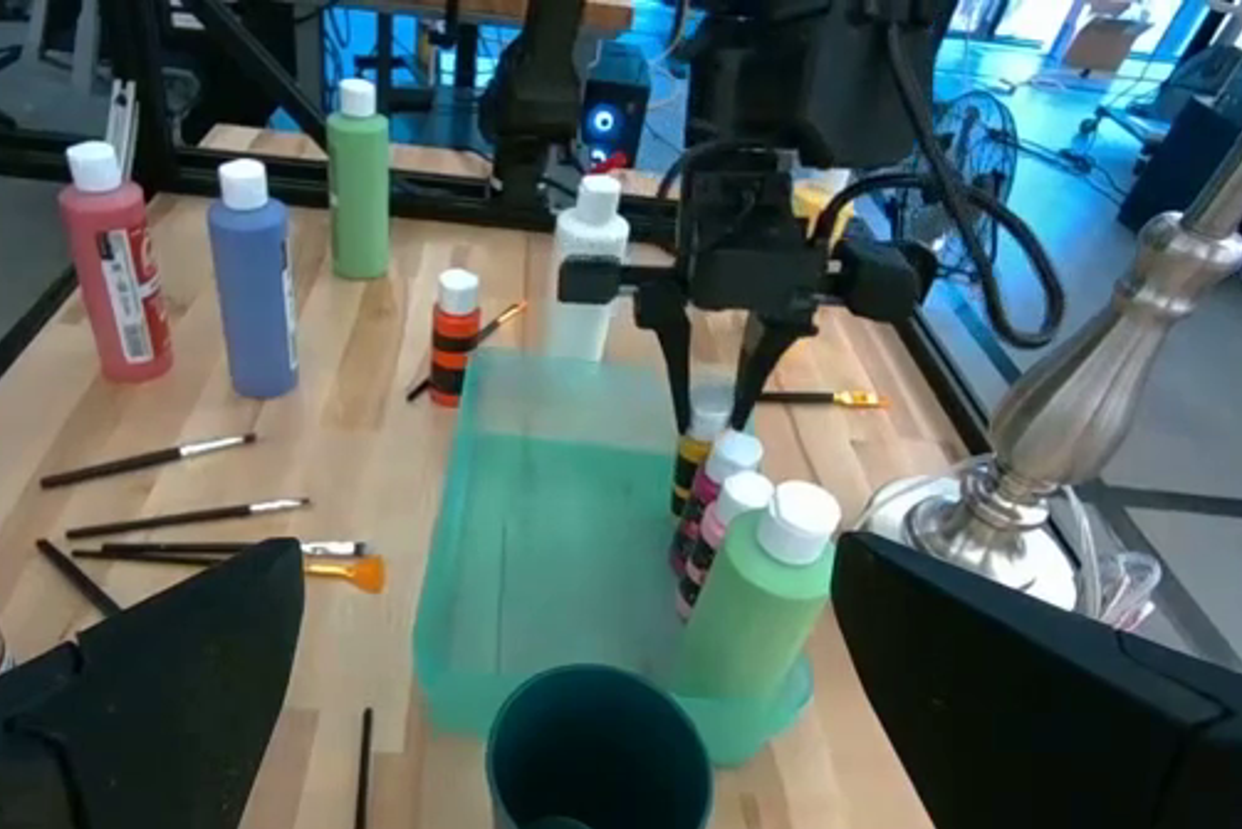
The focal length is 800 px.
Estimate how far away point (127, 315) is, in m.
0.539
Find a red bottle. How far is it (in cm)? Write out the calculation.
Position in the image: (102, 199)
Opposite edges: (87, 141), (144, 380)
Size in pixels = sqrt((144 - 87)^2 + (380 - 141)^2) = 246 px
True size ≈ 16.4 cm
Depth = focal length * true size / size in pixels = 800 * 16.4 / 246 = 53.3 cm
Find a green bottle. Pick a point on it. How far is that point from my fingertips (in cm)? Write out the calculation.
Where the fingertips would meet: pixel (589, 576), depth ≈ 10.9 cm
Green bottle: pixel (355, 127), depth ≈ 62.6 cm
Forward = object depth - fingertip depth = 62.6 - 10.9 = 51.7 cm
Right of the fingertips ≈ -13.4 cm
Down from the fingertips ≈ -26.4 cm
Straight-line distance = sqrt(forward^2 + right^2 + down^2) = sqrt(51.7^2 + (-13.4)^2 + (-26.4)^2) = 59.6 cm
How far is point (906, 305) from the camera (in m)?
0.404
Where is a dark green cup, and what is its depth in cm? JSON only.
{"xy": [597, 763], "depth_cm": 34.4}
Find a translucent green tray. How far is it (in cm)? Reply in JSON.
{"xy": [548, 580], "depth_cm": 48.2}
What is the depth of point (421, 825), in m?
0.365
